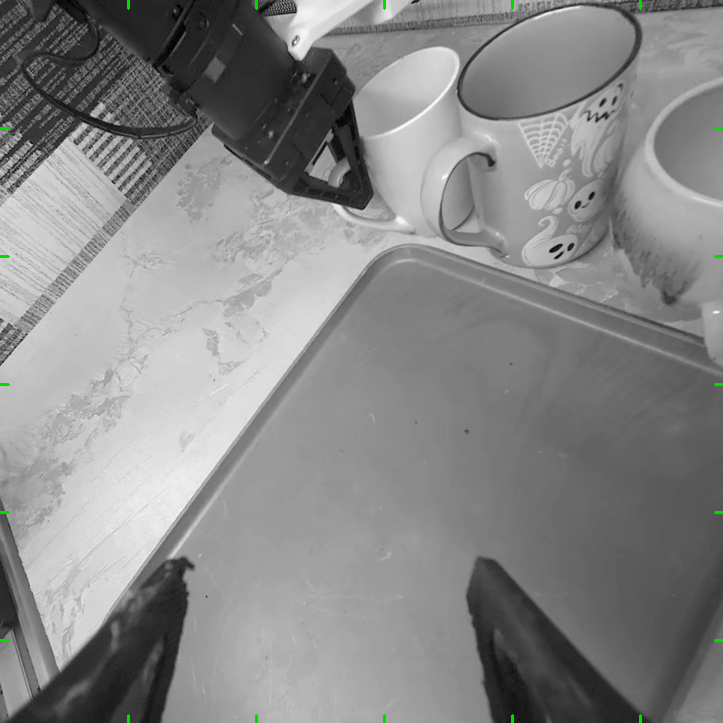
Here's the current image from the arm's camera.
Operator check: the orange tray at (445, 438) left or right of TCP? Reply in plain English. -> Should be right.
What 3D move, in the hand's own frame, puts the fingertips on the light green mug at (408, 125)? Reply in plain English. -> It needs 5.3 centimetres to the right, 9.4 centimetres up and 22.3 centimetres forward.
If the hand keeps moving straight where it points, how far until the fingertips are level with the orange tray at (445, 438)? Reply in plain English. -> 14.9 centimetres from the fingertips.
